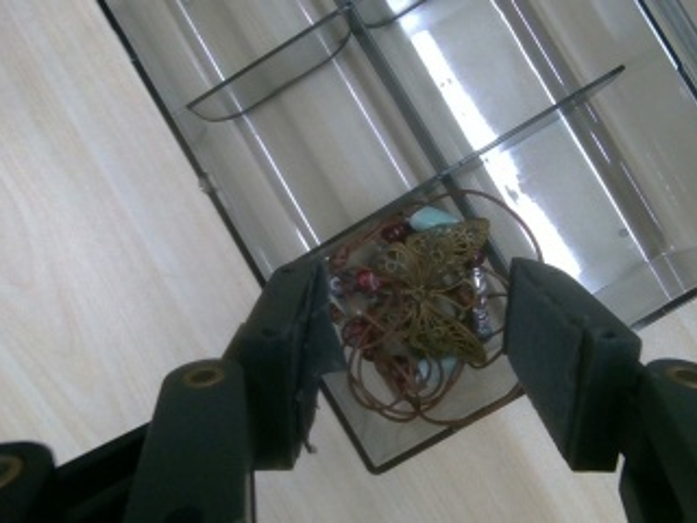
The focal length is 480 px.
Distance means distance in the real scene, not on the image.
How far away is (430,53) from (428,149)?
3.4 centimetres

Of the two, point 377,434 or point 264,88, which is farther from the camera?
point 264,88

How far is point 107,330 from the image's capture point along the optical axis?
0.183 metres

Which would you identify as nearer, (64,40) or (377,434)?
(377,434)

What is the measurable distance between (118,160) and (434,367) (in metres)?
0.138

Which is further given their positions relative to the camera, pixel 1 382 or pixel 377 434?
pixel 1 382

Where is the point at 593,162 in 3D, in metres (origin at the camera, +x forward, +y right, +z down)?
(0.161, 0.086, -0.035)

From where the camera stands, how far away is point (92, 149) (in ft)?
0.598

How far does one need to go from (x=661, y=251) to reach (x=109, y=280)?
20.0cm

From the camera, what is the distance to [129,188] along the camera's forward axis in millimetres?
181

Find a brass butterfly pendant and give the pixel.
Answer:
[434, 295]

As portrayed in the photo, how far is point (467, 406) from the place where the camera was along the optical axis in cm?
13.1

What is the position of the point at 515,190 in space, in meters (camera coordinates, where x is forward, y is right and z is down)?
(0.165, 0.059, -0.025)

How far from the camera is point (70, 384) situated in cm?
18.5

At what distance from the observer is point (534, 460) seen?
0.166 m

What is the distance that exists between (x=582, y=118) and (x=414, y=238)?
7.5cm

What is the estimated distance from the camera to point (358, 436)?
0.127m

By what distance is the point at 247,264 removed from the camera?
17.5 cm
